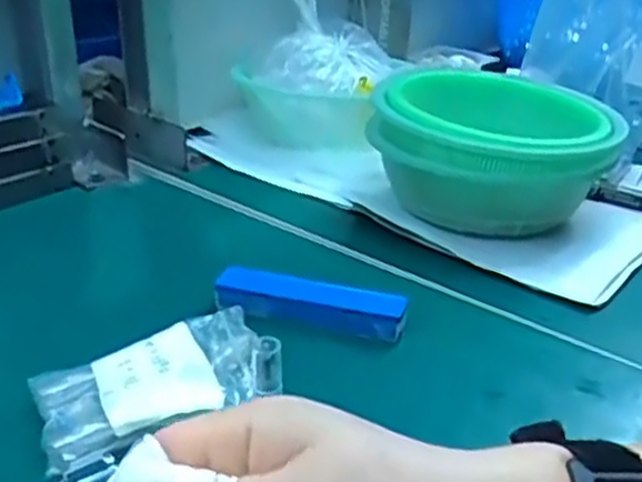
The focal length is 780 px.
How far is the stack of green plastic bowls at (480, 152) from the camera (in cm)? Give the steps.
Endpoints: (365, 127), (611, 168)
Physical size: about 19.1 cm
Size in the image = sqrt((611 - 365)^2 + (168 - 127)^2) = 249 px
Distance from the camera = focal length * physical size / size in the image = 780 * 19.1 / 249 = 59.8 cm
